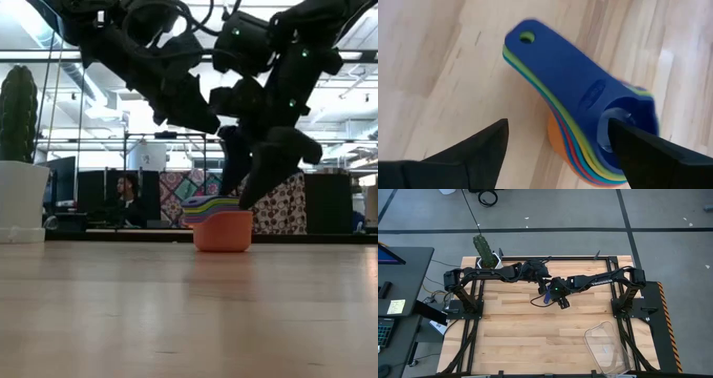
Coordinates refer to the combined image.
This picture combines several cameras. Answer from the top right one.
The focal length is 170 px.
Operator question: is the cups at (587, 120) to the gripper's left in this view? No
